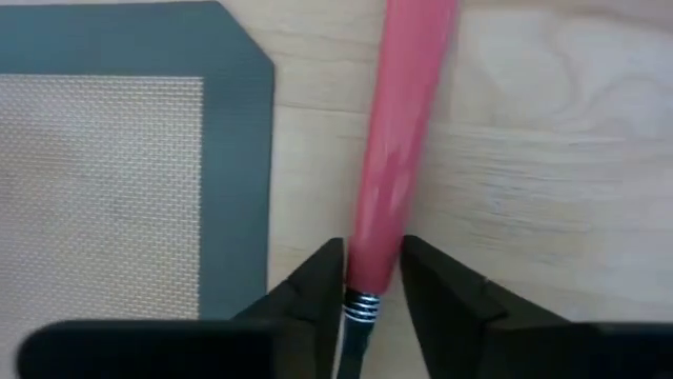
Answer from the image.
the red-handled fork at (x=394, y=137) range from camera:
9.3 cm
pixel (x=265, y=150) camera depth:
11.1 cm
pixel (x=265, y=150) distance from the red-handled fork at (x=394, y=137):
4.3 cm
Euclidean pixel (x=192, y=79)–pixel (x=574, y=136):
11.9 cm
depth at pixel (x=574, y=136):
9.6 cm
